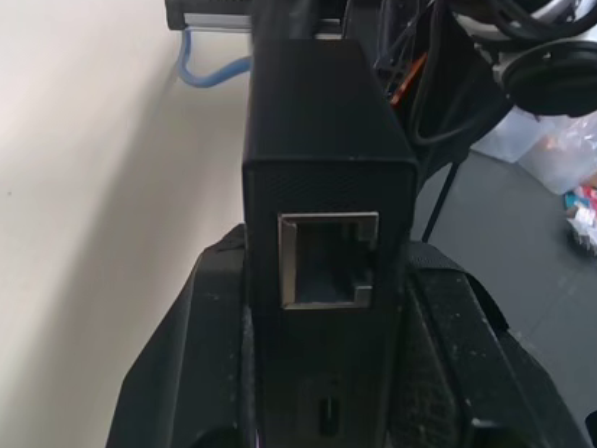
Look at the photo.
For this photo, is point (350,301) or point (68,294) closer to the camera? Point (350,301).
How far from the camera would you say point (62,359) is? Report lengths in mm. 179 mm.
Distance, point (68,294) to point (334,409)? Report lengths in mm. 142 mm.
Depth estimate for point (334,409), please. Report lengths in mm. 82 mm.
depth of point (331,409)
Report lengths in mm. 82 mm.
